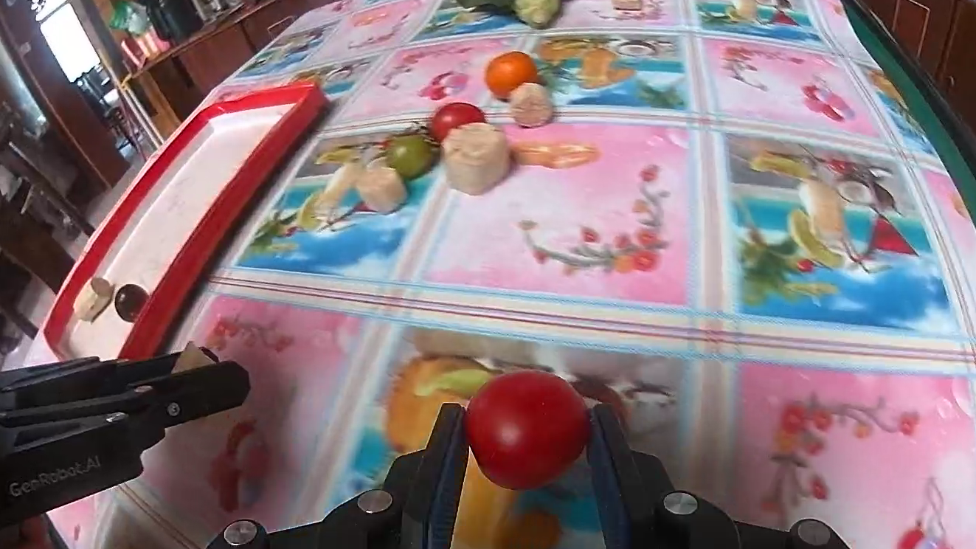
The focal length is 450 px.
[request] the small orange @ <507, 70> vs the red tomato @ <527, 423>, which is further away
[reply] The small orange.
[request] In this image, is the red tomato @ <527, 423> narrower than 7 centimetres? (Y/N)
[reply] Y.
[request] How long would a straight line from the small orange @ <507, 70> to the red tomato @ <527, 423> be? [centimetres] Say it as you would aloud.
[reply] Twenty-four centimetres.
